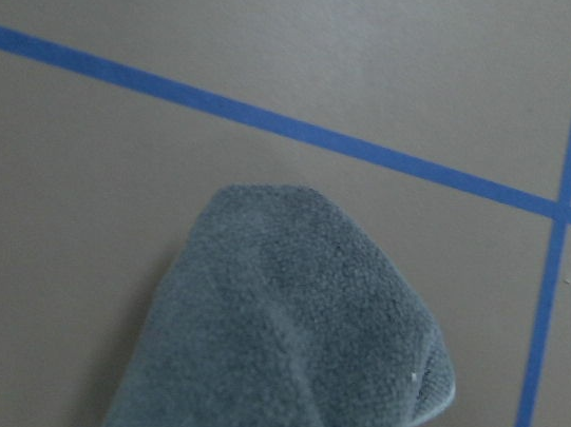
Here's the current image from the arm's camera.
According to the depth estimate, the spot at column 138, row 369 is 6.0 inches from the camera.
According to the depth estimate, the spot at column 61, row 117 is 8.4 inches from the camera.
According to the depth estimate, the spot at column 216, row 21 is 9.2 inches from the camera.
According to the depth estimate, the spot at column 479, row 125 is 10.4 inches from the camera.
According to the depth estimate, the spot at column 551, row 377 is 10.4 inches from the camera.
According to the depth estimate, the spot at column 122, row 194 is 8.6 inches from the camera.
